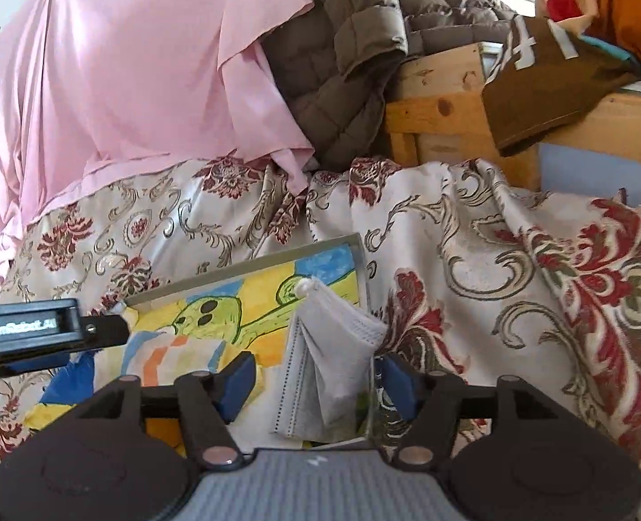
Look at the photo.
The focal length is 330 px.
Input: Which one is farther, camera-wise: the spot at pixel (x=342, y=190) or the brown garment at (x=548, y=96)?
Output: the spot at pixel (x=342, y=190)
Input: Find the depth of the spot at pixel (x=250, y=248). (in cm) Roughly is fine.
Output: 49 centimetres
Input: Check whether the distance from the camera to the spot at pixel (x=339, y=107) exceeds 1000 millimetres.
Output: no
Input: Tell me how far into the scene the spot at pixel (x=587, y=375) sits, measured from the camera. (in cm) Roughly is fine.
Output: 12 centimetres
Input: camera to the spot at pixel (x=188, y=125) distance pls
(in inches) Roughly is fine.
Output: 32 inches
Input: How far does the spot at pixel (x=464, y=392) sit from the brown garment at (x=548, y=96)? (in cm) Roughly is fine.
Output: 29 centimetres
